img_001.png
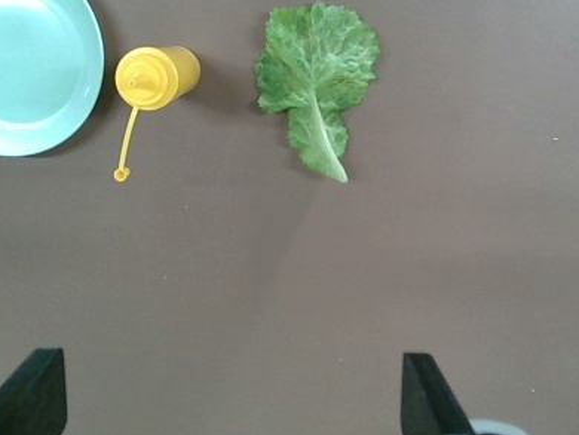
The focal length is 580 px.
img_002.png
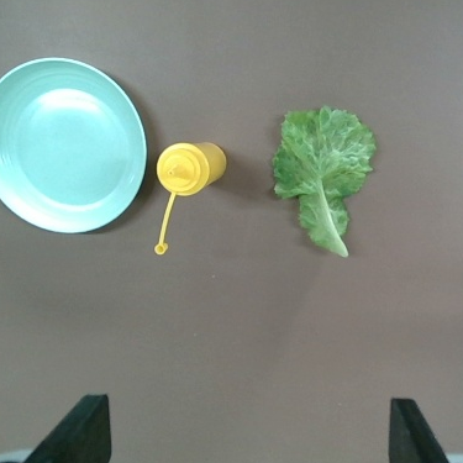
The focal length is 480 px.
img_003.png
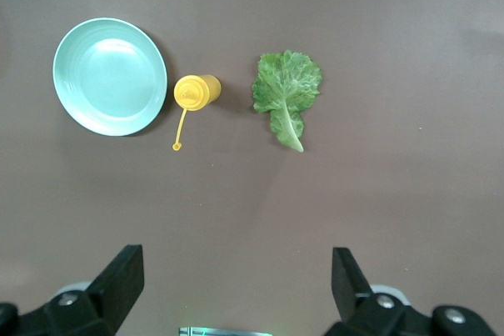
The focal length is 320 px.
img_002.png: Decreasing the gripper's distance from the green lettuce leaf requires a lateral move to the right.
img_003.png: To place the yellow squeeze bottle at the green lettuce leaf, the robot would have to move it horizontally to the right in the image.
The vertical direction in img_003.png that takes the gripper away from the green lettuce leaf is down.
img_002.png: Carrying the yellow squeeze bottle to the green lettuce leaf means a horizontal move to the right in the frame.
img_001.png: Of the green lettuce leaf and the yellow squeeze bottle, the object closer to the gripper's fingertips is the yellow squeeze bottle.
